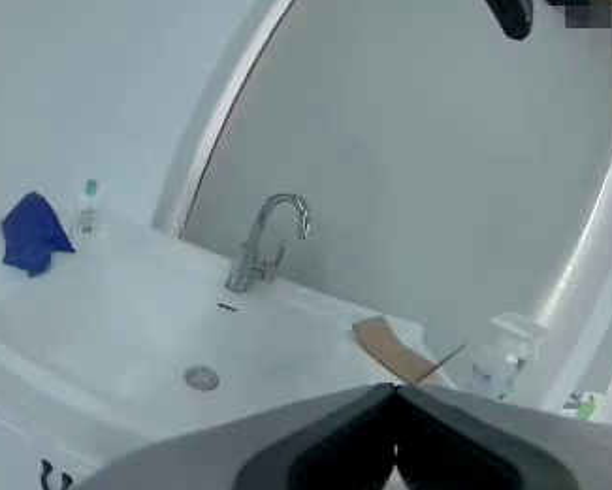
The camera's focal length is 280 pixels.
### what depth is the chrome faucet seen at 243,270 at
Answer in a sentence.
The z-distance from the camera to the chrome faucet seen at 243,270 is 26.2 inches.

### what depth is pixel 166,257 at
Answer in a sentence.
The z-distance from the camera to pixel 166,257 is 26.9 inches.

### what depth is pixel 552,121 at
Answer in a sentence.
The z-distance from the camera to pixel 552,121 is 32.4 inches.

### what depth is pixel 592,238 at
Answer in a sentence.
The z-distance from the camera to pixel 592,238 is 35.9 inches.

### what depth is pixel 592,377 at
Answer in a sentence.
The z-distance from the camera to pixel 592,377 is 43.5 inches.

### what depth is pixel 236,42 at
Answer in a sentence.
The z-distance from the camera to pixel 236,42 is 26.6 inches.

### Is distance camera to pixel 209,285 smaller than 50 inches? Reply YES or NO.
YES.

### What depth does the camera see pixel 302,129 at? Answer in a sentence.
In this image, the depth of pixel 302,129 is roughly 33.1 inches.

